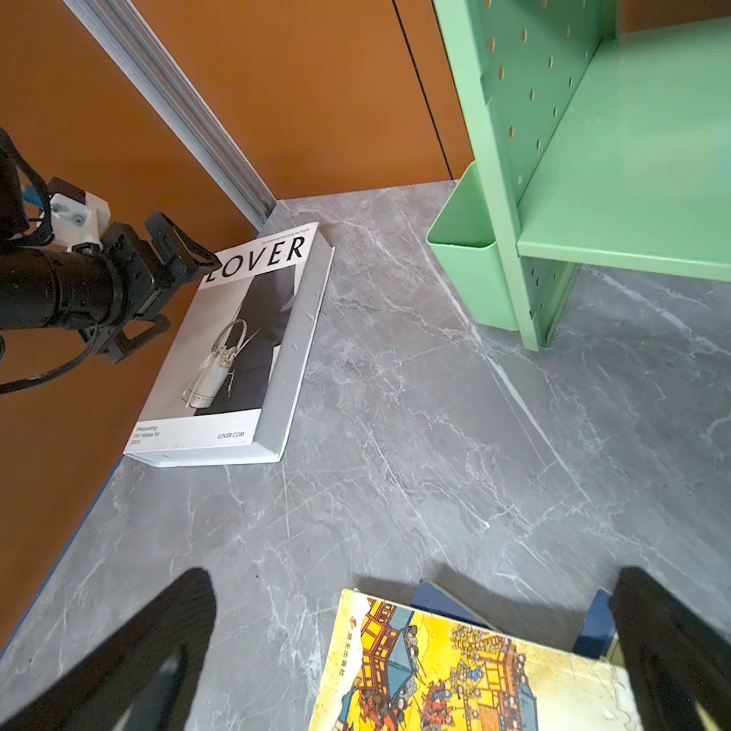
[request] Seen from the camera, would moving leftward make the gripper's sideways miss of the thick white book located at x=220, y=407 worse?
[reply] No.
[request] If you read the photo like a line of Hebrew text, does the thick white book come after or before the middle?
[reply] After.
